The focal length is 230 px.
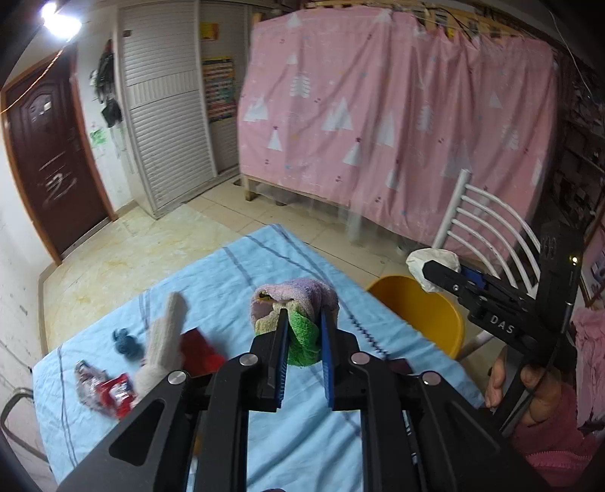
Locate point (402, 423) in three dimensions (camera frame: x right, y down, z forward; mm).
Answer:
(27, 46, 48)

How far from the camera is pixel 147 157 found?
4.732 ft

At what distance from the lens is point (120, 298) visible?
115.7cm

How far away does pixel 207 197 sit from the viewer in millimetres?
2016

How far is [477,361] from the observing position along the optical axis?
85.9 cm

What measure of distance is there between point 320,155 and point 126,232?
1794 mm

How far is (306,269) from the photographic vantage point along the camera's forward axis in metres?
0.334

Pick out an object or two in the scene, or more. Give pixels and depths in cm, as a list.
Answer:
- blue tabletop (234, 272): 32.8 cm

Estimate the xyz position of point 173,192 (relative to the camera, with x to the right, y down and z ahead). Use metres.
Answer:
(-1.188, -0.594, 1.821)

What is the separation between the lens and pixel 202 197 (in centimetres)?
201.6

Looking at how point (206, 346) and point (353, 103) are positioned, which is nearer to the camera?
point (206, 346)

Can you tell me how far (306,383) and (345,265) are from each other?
119.9 cm

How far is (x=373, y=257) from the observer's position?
1441mm

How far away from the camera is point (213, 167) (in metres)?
2.064

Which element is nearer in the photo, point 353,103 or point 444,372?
point 444,372

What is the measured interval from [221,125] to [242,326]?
2.289m

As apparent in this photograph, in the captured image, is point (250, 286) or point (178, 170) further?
point (178, 170)

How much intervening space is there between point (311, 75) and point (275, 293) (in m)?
1.509
